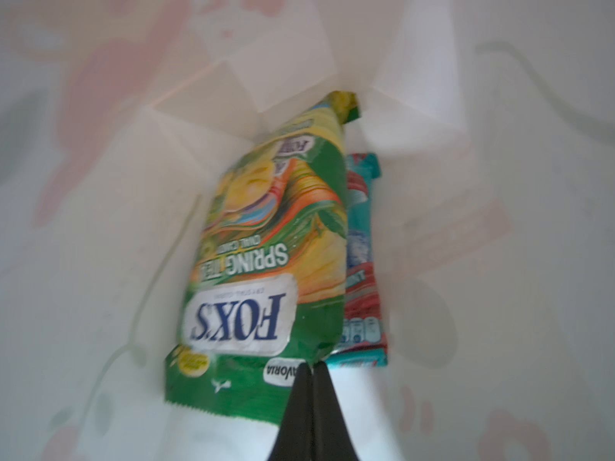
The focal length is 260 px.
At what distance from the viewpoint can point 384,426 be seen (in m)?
0.165

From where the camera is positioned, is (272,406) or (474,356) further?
(474,356)

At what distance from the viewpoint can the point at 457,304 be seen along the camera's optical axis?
16.1 cm

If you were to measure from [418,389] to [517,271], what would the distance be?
3.56 inches

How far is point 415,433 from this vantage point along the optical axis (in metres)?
0.157

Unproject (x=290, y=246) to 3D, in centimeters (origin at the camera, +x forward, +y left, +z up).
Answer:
(13.0, 0.8, -0.8)

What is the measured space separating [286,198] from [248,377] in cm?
8.3

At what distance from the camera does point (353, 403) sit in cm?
17.6

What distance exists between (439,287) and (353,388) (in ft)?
0.288

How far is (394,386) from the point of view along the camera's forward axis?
0.168 meters

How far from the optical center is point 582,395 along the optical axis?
12.8cm

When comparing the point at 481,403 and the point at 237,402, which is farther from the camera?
the point at 481,403

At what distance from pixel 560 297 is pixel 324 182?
143mm

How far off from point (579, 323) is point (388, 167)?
137 millimetres

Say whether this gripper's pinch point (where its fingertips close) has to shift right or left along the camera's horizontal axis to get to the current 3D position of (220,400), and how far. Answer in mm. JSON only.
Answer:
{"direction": "left", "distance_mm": 42}

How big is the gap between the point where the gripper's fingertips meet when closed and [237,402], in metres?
0.047

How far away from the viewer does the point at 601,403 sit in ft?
0.410

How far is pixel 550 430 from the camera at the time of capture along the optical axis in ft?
0.431

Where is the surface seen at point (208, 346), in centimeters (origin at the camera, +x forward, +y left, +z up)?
(13.7, 5.2, -5.7)

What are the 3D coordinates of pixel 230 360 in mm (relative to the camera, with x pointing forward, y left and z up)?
(127, 37, -59)

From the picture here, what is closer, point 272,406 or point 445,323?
point 272,406

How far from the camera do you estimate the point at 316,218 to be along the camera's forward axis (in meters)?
0.126

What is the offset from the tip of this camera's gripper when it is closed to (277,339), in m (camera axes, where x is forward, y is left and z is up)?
(0.021, 0.014, 0.005)

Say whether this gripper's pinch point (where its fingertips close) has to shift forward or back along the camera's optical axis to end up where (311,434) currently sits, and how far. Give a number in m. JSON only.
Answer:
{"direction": "back", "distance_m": 0.029}
